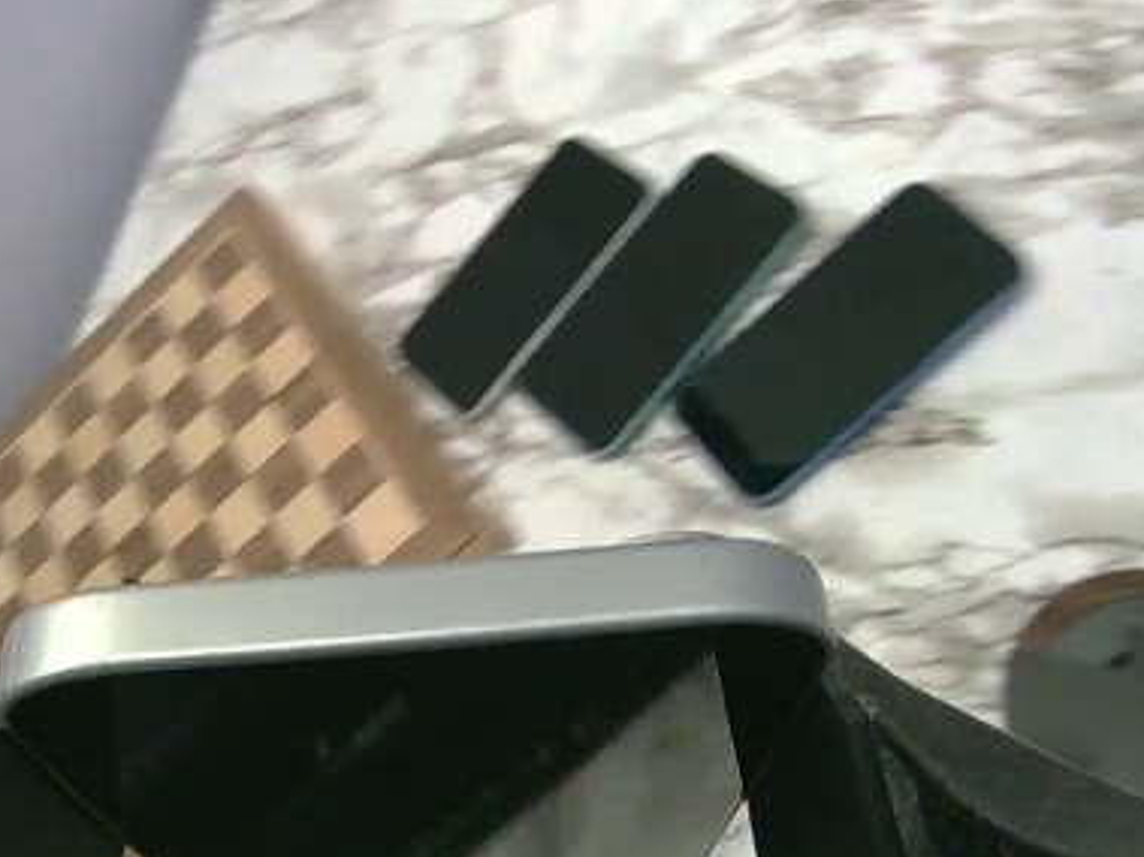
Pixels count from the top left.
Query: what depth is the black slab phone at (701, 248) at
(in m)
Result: That's 0.54 m.
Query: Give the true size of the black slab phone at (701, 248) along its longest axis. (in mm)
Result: It measures roughly 143 mm.
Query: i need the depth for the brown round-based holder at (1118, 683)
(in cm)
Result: Close to 31 cm.
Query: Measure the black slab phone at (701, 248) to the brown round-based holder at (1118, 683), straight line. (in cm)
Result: It's about 29 cm.
